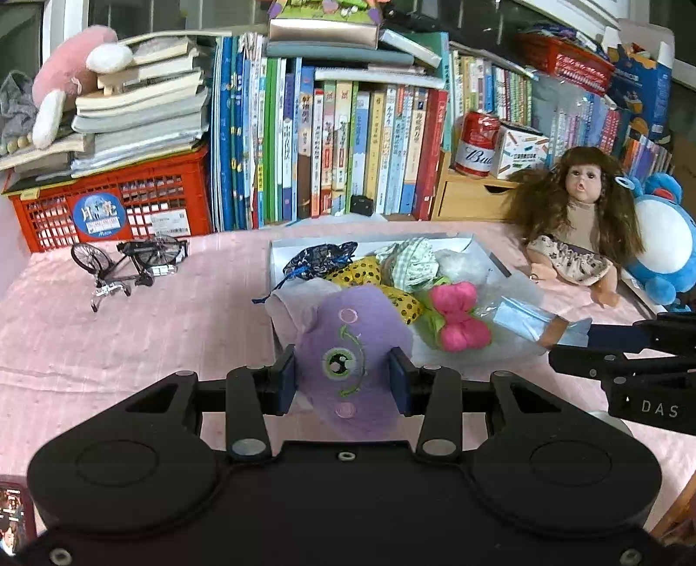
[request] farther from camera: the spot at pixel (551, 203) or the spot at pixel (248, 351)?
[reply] spot at pixel (551, 203)
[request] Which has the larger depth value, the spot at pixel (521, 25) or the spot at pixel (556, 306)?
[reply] spot at pixel (521, 25)
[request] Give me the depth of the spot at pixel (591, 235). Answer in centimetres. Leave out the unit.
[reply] 42.4
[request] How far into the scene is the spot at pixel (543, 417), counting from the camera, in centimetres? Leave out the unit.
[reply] 6.2
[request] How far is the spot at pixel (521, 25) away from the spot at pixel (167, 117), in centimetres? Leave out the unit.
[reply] 81.8
